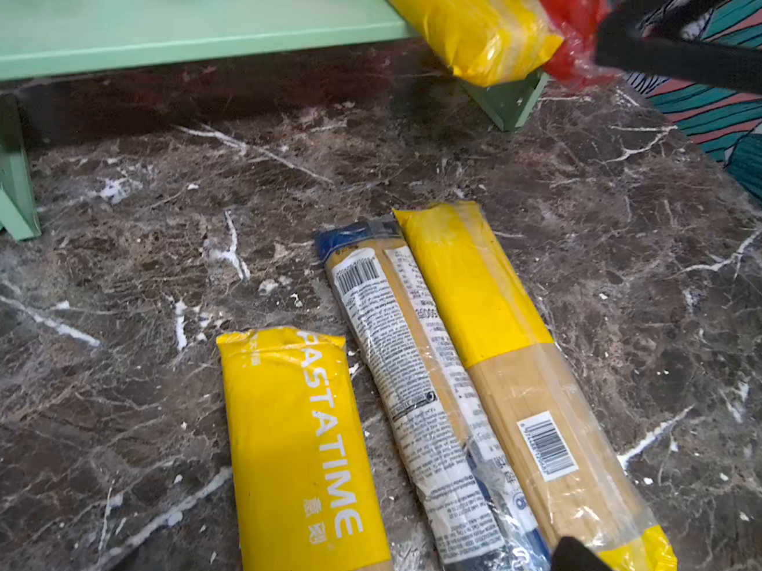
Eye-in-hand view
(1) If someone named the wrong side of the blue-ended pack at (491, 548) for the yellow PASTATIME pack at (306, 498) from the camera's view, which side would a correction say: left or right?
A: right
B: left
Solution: B: left
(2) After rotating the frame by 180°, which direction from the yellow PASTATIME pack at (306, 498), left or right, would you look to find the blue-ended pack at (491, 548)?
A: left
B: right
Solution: A: left
